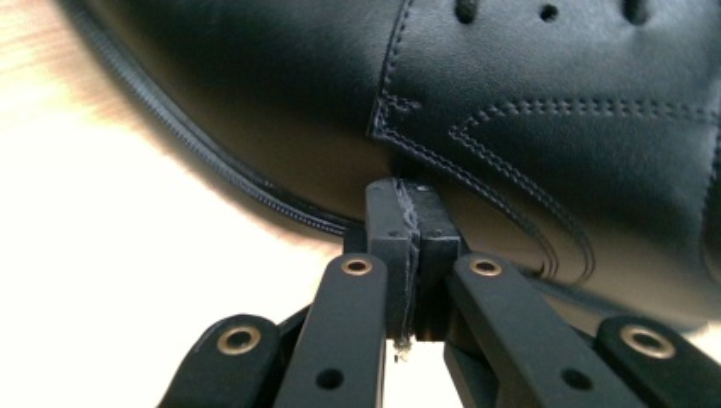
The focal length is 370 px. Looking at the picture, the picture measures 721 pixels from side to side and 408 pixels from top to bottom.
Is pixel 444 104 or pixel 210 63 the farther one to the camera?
pixel 210 63

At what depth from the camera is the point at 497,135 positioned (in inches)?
3.68

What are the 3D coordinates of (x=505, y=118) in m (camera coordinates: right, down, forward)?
(0.036, -0.021, 0.092)

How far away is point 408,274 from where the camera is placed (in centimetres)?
8.3

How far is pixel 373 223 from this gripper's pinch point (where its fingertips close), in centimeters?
2.8

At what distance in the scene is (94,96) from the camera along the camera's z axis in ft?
0.419

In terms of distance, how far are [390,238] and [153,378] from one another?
0.286ft

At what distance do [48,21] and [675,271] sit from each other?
8.65 inches

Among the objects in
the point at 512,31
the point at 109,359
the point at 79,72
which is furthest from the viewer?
the point at 79,72

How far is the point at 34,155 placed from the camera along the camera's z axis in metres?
0.117

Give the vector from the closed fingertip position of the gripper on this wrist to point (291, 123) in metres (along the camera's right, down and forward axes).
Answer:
(-0.032, -0.028, 0.007)

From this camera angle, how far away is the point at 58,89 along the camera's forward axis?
12.5cm

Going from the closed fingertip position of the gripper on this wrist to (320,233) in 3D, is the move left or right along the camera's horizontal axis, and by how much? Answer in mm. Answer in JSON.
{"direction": "left", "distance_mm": 23}

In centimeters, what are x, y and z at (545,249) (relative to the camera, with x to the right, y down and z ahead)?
(5.5, 1.3, 11.0)

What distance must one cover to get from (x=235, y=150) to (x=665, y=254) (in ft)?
0.419

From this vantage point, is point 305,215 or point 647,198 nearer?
point 647,198

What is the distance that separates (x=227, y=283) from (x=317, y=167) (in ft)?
0.167

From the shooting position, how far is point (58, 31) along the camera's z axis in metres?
0.130

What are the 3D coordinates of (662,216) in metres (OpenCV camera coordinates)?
(0.078, 0.003, 0.095)

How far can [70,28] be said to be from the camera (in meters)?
0.132

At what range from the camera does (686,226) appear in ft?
0.314

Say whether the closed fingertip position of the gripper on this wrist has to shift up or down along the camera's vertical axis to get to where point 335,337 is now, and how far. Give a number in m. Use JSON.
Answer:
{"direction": "down", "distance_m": 0.019}

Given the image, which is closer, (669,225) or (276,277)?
(669,225)

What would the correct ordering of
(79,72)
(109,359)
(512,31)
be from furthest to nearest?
1. (79,72)
2. (109,359)
3. (512,31)

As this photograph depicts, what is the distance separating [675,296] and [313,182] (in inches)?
4.73

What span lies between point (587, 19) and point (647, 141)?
33 millimetres

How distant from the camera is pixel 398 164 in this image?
10.2cm
